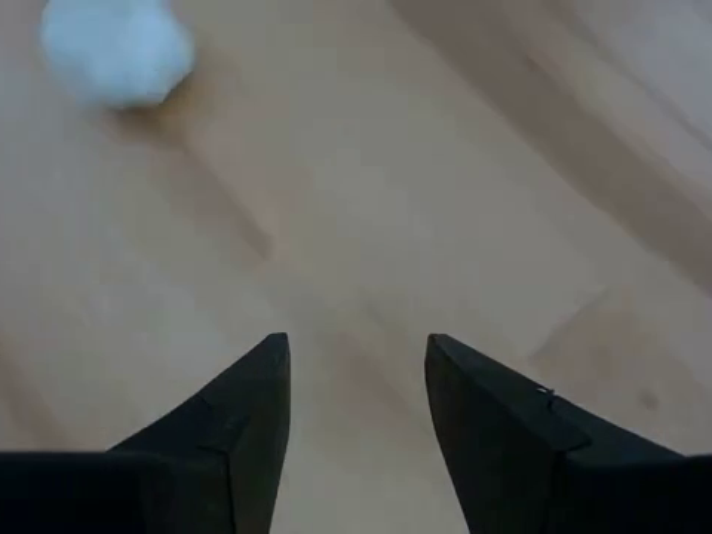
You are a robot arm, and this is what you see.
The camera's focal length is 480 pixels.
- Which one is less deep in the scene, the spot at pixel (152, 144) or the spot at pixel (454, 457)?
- the spot at pixel (454, 457)
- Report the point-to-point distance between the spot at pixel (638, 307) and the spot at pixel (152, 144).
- 22.0 cm
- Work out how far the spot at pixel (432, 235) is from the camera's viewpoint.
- 20.8 cm
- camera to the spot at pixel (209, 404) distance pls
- 7.0 cm
